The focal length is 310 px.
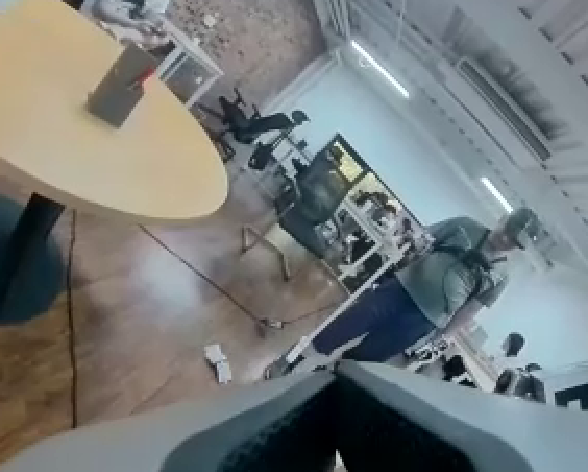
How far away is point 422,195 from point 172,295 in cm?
397.0

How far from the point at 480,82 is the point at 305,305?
265.8 centimetres

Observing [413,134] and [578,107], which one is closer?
[578,107]

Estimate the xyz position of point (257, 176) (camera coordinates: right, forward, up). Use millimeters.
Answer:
(-518, 4348, 827)

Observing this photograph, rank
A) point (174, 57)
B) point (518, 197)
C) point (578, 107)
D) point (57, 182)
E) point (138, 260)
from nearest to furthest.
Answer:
point (57, 182), point (138, 260), point (578, 107), point (174, 57), point (518, 197)

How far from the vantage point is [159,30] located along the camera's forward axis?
179.3 centimetres

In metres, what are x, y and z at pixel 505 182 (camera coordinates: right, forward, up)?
(3.072, 3.925, 0.755)

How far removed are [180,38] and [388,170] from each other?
3.346 m

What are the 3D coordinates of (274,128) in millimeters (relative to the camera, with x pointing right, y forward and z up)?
(-234, 3365, 1186)

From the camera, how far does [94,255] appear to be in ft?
4.129

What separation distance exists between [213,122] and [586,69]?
4258mm

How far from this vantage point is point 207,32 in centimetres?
313.1

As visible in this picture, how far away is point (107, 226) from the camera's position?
143.6 centimetres

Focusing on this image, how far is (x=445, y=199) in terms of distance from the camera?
4.320 m

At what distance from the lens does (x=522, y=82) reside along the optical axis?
2.339m

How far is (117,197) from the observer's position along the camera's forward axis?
1.566ft

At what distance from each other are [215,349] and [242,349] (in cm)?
21.9

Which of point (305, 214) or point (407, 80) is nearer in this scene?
point (305, 214)

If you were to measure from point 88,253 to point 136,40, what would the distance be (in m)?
1.393

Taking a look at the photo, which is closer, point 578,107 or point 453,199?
point 578,107

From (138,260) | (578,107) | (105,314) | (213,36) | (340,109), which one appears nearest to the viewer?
(105,314)

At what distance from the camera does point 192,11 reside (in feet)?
8.967

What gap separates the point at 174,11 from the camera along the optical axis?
8.471ft
